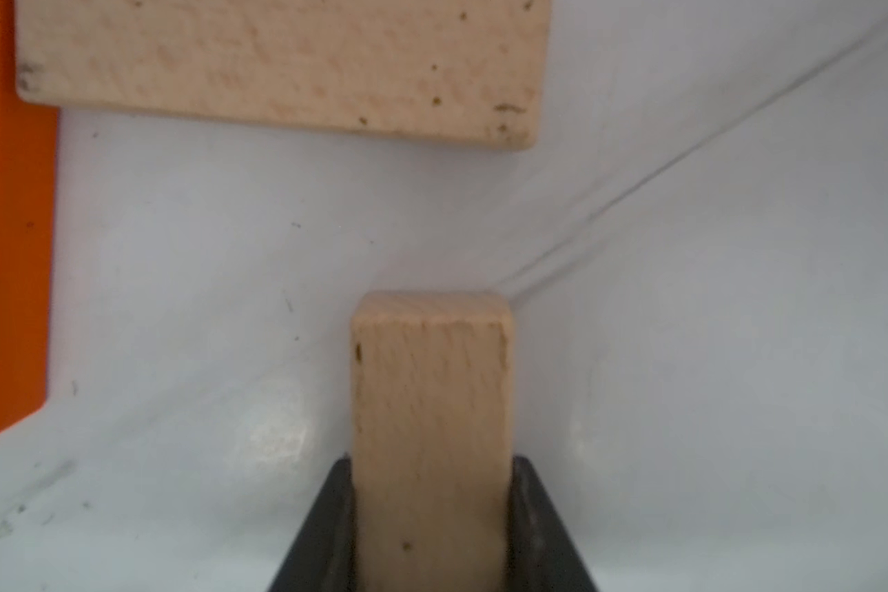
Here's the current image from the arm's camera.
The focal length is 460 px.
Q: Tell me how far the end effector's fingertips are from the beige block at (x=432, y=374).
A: 3 cm
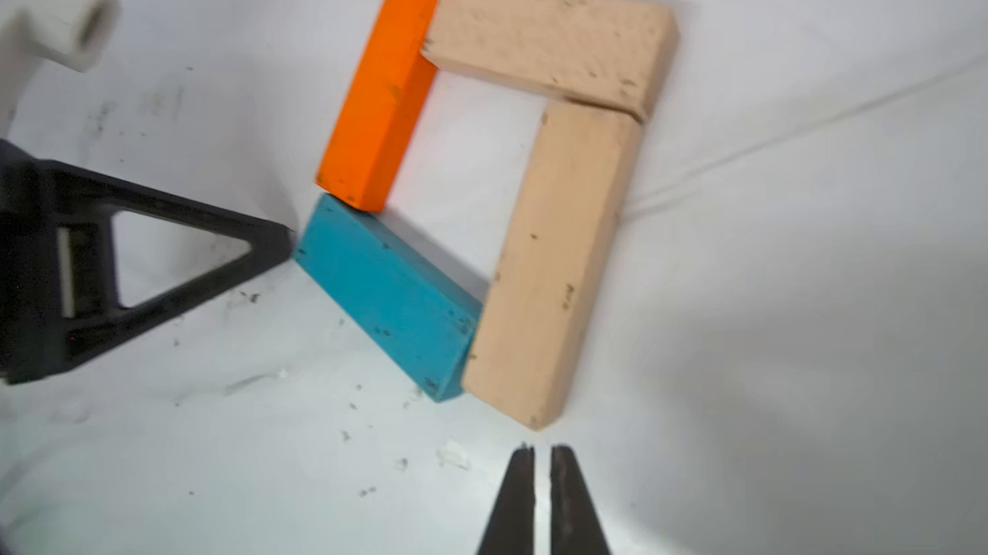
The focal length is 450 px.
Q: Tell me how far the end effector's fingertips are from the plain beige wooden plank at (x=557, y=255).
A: 6 cm
